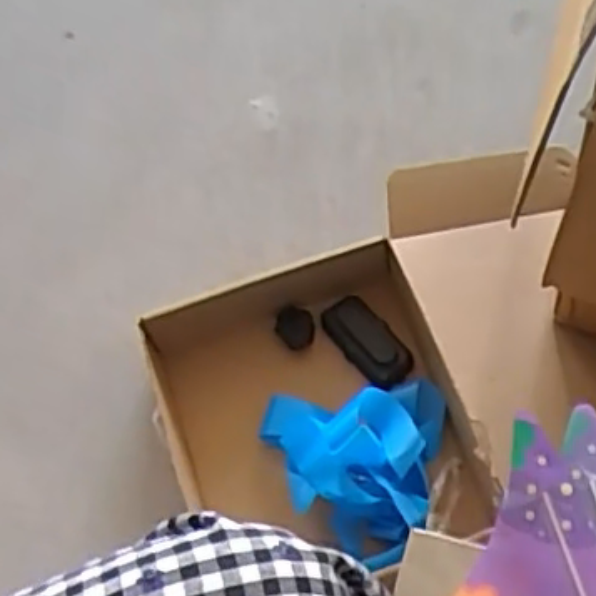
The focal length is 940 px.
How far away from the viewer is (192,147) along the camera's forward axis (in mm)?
1137

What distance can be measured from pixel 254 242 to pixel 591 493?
0.688 m

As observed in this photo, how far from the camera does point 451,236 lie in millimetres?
954

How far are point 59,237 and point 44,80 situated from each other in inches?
10.88

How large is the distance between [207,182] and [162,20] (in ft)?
1.045

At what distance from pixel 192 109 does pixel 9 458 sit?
0.467 m

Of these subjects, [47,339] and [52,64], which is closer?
[47,339]

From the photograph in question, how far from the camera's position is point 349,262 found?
3.154 ft

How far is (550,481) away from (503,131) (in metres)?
0.745

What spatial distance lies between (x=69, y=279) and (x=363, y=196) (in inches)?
13.51

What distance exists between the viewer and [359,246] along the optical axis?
0.949m

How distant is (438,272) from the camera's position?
3.087 ft

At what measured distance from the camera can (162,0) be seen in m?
1.310

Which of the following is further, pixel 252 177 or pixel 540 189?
pixel 252 177

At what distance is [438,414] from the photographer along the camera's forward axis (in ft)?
3.014

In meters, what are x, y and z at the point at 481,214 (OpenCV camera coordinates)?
(0.191, -0.086, 0.968)

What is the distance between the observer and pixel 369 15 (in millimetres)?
1209

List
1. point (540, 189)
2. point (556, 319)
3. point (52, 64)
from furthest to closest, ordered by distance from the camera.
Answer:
point (52, 64) → point (540, 189) → point (556, 319)

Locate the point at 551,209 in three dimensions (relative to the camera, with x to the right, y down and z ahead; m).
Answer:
(0.279, -0.097, 1.017)

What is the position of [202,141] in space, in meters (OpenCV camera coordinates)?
(-0.111, -0.186, 1.139)

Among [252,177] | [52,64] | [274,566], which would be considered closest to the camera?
[274,566]

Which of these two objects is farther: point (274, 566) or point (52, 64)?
point (52, 64)

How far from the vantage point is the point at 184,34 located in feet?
4.167
